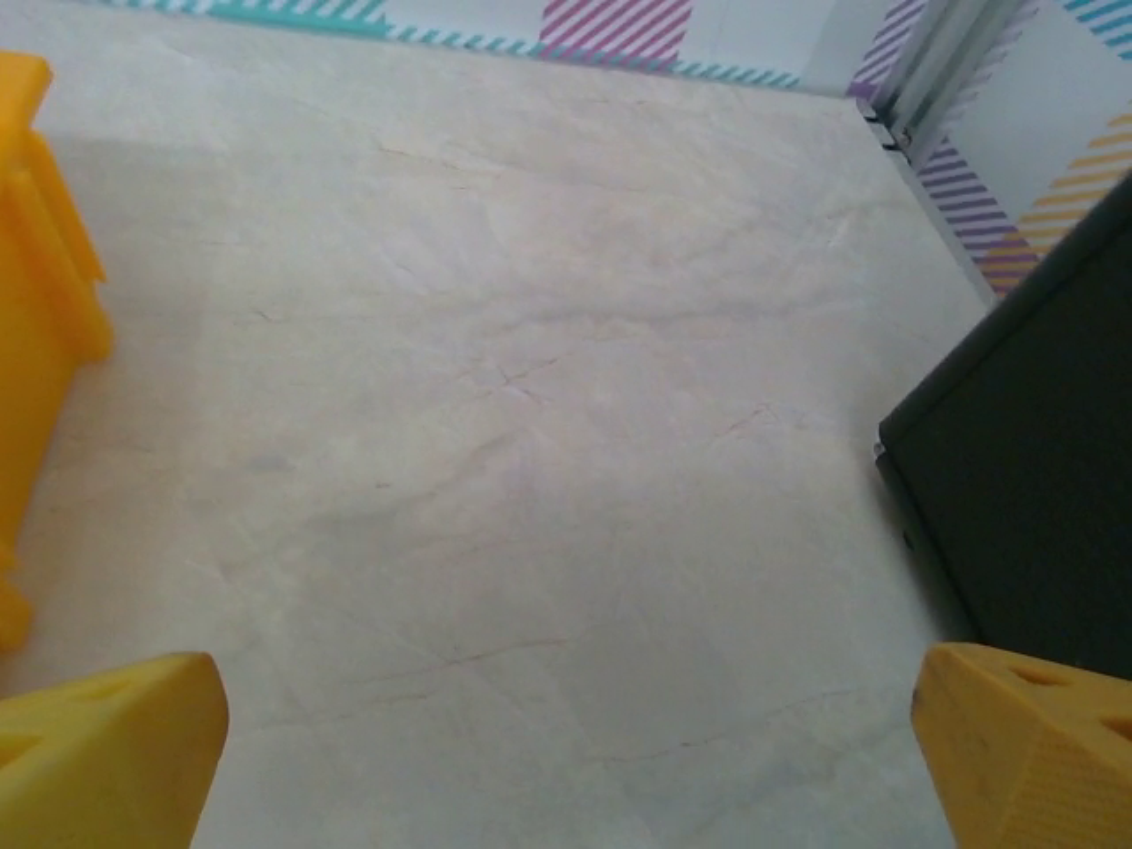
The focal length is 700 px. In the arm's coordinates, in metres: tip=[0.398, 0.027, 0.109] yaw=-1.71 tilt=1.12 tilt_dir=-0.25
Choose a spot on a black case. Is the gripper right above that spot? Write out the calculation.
Black case: at (1026, 476)
Going straight down, the gripper lands at: (486, 807)
Offset right in the image ~ 0.137 m
Offset up in the image ~ 0.075 m
Image right, in the arm's axes = (cos(yaw), sin(yaw)) = (cos(-1.71), sin(-1.71)) = (-0.139, -0.990)
Image up, in the arm's axes = (-sin(yaw), cos(yaw)) = (0.990, -0.139)
Move = offset right * image right + offset up * image up = 0.137 * (-0.139, -0.990) + 0.075 * (0.990, -0.139) = (0.055, -0.146) m
New position = tip + move = (0.398, 0.027) + (0.055, -0.146) = (0.453, -0.119) m
Length of the move = sqrt(0.055**2 + (-0.146)**2) = 0.156 m
Lined up (within 0.02 m)? 0.156 >= 0.02, so no
